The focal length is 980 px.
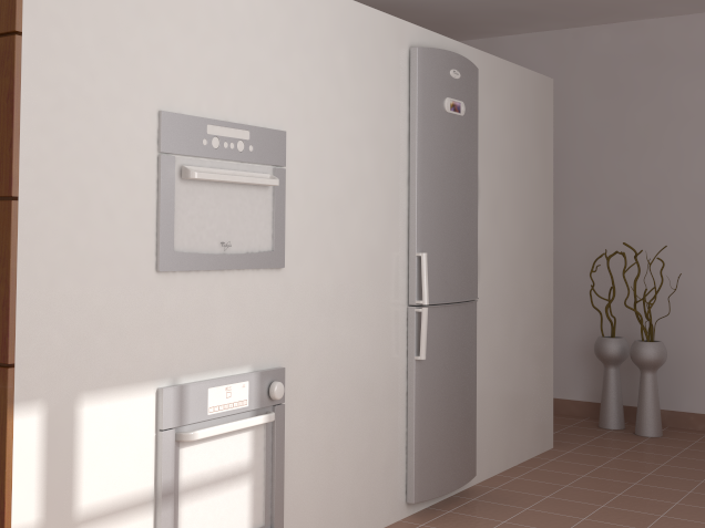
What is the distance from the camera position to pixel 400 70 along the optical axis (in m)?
3.93

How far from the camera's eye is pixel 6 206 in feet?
7.55

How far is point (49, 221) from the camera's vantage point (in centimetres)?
239

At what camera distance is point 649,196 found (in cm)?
621

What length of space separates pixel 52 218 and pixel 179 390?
0.66 metres

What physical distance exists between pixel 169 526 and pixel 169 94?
122 cm

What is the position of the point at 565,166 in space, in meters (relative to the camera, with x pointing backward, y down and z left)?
(-6.47, -0.64, -1.38)

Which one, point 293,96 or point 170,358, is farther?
point 293,96

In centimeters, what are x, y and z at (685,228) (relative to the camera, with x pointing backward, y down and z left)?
(-610, -22, -200)

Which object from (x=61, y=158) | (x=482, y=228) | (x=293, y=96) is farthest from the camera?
(x=482, y=228)

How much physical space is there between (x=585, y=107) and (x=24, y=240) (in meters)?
4.76

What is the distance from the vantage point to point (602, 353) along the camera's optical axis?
19.8 feet

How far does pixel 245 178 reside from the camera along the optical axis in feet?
9.78

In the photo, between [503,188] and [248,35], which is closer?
[248,35]

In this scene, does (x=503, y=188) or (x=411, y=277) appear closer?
(x=411, y=277)

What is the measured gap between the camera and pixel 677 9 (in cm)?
592

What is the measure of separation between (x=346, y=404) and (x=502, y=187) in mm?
1675

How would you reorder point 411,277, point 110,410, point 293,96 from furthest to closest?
point 411,277
point 293,96
point 110,410

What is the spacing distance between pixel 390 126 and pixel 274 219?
88 cm

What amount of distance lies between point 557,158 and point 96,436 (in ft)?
15.0

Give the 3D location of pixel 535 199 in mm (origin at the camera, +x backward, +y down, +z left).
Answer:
(-5212, -339, -953)

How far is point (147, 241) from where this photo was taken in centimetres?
270

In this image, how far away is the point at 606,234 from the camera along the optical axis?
6346 mm
